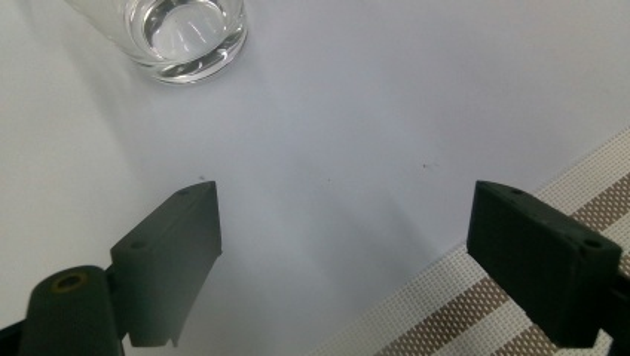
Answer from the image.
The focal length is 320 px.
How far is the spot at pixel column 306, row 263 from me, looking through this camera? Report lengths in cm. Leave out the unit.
13.7
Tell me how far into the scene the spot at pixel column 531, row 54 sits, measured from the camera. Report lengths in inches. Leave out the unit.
6.2
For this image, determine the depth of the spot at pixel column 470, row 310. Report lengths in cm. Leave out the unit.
12.7
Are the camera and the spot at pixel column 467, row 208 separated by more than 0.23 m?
No
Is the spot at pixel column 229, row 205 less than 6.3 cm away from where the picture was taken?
No
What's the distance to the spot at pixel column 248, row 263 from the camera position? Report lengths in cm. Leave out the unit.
13.8
